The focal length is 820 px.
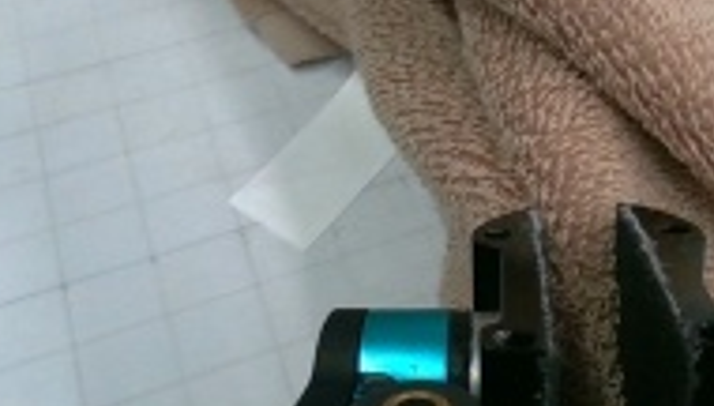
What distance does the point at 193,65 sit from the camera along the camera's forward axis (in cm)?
27.5

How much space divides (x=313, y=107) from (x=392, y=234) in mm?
54

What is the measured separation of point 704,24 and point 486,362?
8.4cm

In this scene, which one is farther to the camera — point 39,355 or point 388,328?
point 39,355

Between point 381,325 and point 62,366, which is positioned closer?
point 381,325

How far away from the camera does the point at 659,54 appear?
13.0cm

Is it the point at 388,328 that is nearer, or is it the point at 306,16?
the point at 388,328

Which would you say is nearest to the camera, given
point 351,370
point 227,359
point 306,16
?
point 351,370

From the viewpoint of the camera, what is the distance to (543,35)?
0.14 metres

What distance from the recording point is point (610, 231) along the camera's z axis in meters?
0.13

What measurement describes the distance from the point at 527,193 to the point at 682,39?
3.7cm

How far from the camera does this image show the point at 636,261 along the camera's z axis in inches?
4.00

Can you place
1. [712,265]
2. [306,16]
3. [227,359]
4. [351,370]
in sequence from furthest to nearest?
[306,16] → [227,359] → [712,265] → [351,370]

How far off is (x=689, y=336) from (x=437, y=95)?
0.313ft

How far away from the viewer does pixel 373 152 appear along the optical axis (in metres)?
0.25

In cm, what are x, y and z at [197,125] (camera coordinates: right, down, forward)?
(-4.6, -2.3, 26.0)

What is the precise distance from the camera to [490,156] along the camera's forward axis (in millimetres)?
151

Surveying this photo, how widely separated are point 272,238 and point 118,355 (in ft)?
0.16

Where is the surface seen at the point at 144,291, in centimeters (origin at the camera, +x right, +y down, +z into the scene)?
(-5.5, 2.4, 22.7)

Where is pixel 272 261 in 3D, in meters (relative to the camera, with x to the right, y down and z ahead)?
(-0.022, 0.016, 0.229)

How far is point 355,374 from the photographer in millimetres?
85

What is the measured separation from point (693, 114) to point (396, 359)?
0.247 ft

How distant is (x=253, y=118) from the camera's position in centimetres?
25.9
